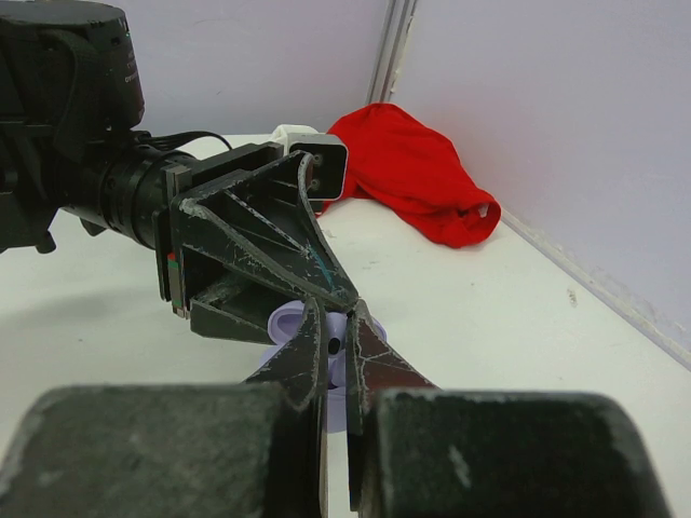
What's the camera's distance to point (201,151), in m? 0.584 m from the camera.
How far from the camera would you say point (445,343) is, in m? Approximately 0.389 m.
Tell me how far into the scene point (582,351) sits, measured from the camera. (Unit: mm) It's about 417 mm away.
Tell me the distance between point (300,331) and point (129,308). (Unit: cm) Close to 29.2 cm.
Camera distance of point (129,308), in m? 0.347 m.
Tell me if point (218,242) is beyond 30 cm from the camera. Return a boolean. False
